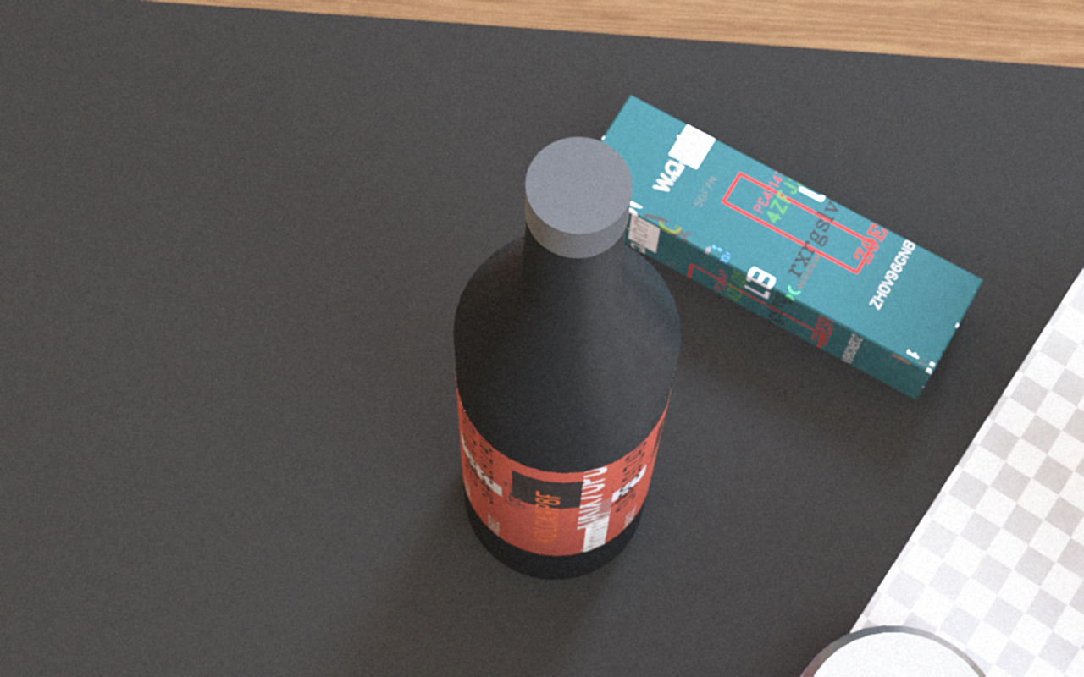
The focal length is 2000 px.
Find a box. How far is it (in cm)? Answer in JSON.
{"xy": [788, 250], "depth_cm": 84.5}
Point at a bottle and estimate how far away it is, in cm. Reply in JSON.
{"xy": [564, 372], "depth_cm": 63.1}
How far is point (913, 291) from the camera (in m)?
0.840
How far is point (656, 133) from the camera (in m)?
0.864
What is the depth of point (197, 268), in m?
0.875
